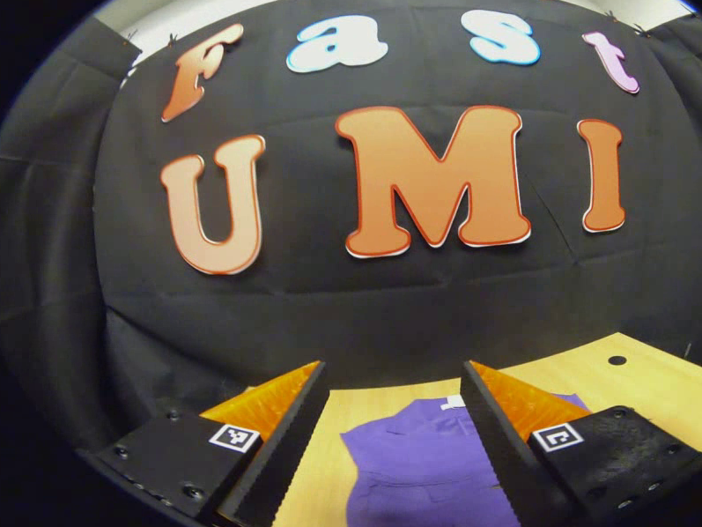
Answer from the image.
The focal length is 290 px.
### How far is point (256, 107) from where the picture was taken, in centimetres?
54.1 cm

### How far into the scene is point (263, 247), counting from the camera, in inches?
23.3 in

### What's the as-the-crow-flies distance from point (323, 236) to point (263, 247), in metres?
0.140 m

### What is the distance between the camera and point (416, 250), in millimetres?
544 mm

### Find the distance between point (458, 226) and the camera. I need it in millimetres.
509 mm

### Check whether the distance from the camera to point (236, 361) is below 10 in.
No

